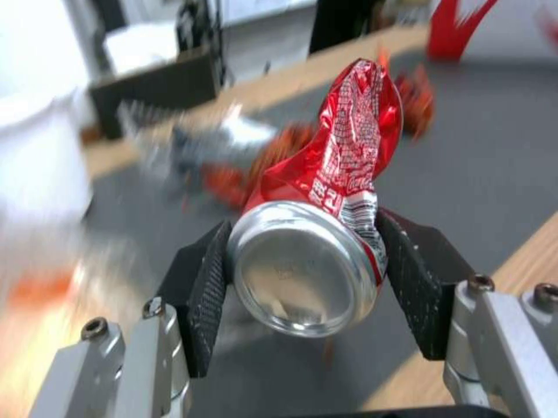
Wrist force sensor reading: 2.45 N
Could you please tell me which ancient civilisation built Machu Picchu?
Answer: Machu Picchu was built by the Inca civilisation.
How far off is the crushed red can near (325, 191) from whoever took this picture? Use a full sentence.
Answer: The z-distance from the camera to the crushed red can near (325, 191) is 13.1 cm.
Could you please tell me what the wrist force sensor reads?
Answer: The wrist force sensor reads 2.45 N.
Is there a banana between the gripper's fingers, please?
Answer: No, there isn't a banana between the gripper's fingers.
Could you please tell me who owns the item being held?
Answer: I'm sorry, but I can't tell who owns it from the photo.
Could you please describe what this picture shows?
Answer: A gripper with black textured finger pads is holding a crushed red can by its silver end above a dark grey surface, with blurry orange-red and shiny silvery items in the background.
